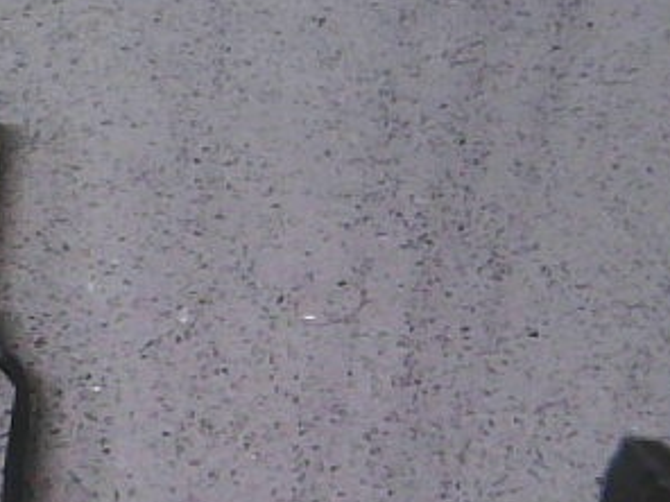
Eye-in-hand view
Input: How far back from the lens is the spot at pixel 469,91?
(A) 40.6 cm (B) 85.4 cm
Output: (A) 40.6 cm
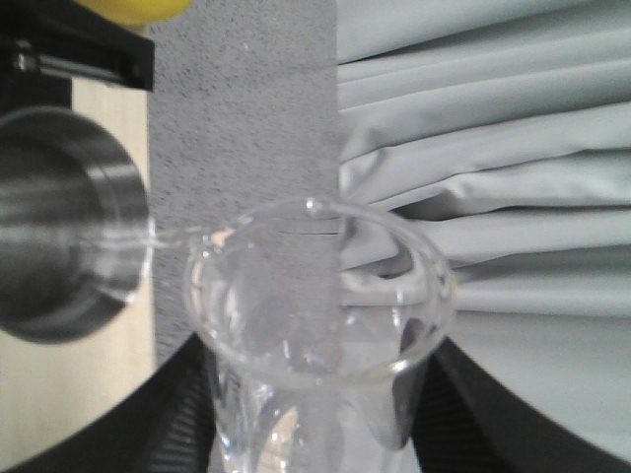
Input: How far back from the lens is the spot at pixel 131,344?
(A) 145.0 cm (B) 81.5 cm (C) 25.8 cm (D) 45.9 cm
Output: (C) 25.8 cm
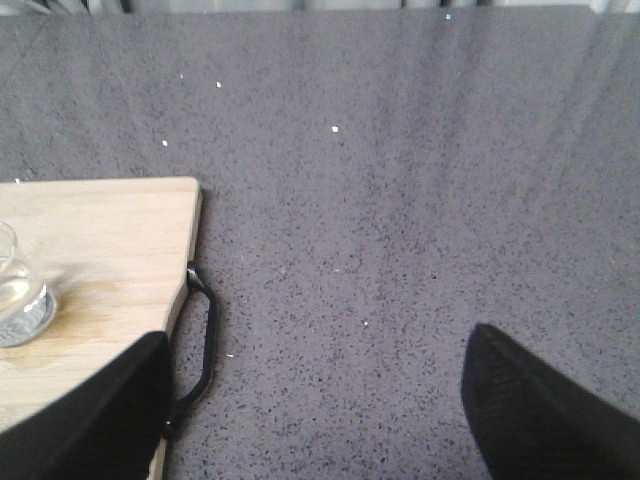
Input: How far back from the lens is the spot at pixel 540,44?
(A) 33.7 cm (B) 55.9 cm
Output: (B) 55.9 cm
